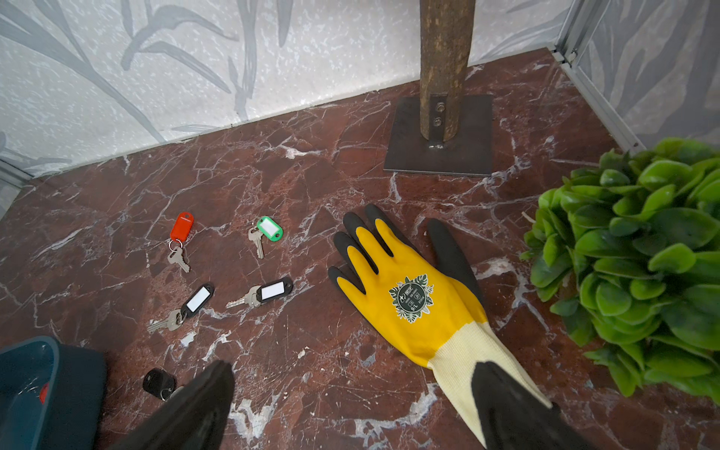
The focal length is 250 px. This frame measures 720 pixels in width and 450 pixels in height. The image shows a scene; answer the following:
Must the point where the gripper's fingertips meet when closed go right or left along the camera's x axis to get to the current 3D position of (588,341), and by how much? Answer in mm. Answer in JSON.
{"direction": "right", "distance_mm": 160}

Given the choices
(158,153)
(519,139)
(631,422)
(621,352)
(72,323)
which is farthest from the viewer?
(158,153)

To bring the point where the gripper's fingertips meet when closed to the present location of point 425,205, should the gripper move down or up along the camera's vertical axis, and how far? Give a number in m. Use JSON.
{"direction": "up", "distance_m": 0.077}

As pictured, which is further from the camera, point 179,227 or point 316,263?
point 179,227

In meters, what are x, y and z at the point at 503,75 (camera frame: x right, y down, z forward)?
(0.243, -0.225, 0.402)

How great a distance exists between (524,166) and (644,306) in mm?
230

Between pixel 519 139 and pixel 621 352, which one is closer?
pixel 621 352

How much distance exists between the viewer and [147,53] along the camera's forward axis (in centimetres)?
42.5

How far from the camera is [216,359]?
0.304 meters

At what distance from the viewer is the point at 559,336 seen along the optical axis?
241 millimetres

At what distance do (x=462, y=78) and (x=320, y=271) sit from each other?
27.2cm

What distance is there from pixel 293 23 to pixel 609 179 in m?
0.446

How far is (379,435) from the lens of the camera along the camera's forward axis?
9.38 inches

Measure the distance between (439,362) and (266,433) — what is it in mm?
190

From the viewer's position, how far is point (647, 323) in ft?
0.455

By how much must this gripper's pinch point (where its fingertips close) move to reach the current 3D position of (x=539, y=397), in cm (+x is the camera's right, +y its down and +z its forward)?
(14.0, 6.8, 9.3)

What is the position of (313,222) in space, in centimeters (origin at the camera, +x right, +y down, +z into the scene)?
(-5.5, -0.6, 36.2)

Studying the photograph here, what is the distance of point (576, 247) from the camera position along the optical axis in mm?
165

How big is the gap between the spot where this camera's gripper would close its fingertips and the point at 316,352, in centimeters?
20.8

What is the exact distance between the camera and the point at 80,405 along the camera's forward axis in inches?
11.06

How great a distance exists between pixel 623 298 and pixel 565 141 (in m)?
0.266

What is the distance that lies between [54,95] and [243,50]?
1.242 feet

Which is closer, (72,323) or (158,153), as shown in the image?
(72,323)

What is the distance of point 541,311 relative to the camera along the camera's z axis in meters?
0.253

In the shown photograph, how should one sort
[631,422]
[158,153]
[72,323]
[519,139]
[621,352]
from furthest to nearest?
[158,153] > [72,323] > [519,139] > [631,422] > [621,352]

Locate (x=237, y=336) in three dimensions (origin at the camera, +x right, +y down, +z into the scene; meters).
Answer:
(-0.140, 0.126, 0.311)

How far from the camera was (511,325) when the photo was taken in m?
0.253
